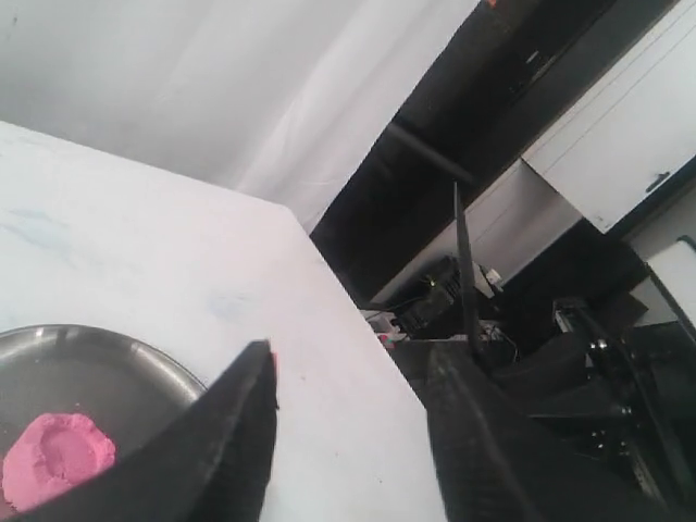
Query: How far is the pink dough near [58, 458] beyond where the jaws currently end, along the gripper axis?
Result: 17.9 cm
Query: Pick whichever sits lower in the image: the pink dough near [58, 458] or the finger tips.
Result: the pink dough near [58, 458]
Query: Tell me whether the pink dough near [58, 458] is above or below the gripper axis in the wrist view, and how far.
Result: down 18.7 cm
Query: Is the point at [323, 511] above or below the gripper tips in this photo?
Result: below
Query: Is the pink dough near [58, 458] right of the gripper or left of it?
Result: left
